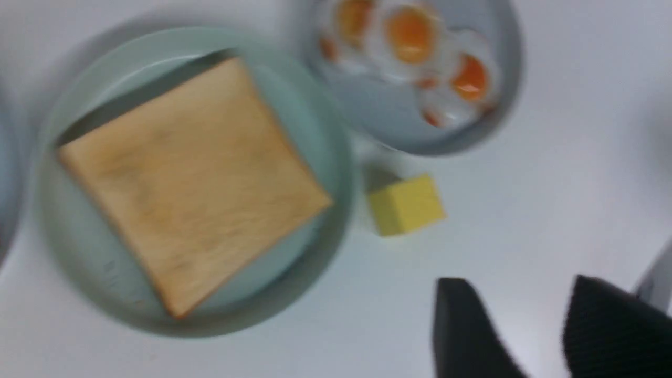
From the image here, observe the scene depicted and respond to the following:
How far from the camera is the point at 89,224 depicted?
27.0 centimetres

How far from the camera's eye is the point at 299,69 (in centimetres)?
32.2

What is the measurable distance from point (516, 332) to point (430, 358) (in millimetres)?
81

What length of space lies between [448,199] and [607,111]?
8.15 inches

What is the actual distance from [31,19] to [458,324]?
296 millimetres

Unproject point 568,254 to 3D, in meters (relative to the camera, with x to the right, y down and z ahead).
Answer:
(0.197, 0.051, 0.409)

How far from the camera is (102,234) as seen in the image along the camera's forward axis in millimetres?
272

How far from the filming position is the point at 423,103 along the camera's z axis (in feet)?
1.20

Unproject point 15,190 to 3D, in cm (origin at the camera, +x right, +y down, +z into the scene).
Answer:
(-17.4, -0.2, 25.6)

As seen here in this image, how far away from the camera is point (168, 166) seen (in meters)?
0.27

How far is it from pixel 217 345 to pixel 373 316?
10.7 centimetres

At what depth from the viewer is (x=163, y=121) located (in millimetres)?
276

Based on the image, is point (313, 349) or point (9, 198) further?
point (313, 349)

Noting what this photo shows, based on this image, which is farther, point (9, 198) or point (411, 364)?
point (411, 364)

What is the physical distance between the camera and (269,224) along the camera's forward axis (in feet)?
0.96

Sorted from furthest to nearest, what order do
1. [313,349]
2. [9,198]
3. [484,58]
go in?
[484,58], [313,349], [9,198]

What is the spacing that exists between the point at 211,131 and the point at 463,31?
0.23 meters

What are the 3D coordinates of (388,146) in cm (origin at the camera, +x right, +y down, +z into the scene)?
(3.5, -3.4, 32.9)

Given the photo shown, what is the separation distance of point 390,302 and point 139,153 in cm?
19.4

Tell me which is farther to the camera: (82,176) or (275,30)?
(275,30)

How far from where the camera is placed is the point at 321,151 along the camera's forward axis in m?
0.33

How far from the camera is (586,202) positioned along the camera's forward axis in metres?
0.43

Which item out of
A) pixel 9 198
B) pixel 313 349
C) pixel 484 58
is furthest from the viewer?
pixel 484 58
